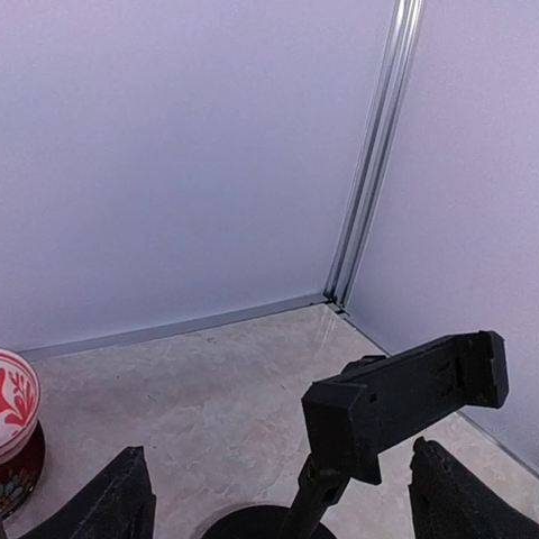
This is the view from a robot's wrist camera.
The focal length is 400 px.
### Which way should you move, and how far in each direction, so you point directly at the smaller black clamp-top stand near (363, 410)? Round it.
Right 2 cm, up 1 cm.

### What forward distance along the tool axis separates the fingertips from the smaller black clamp-top stand near (363, 410)? Round it.
1 cm.

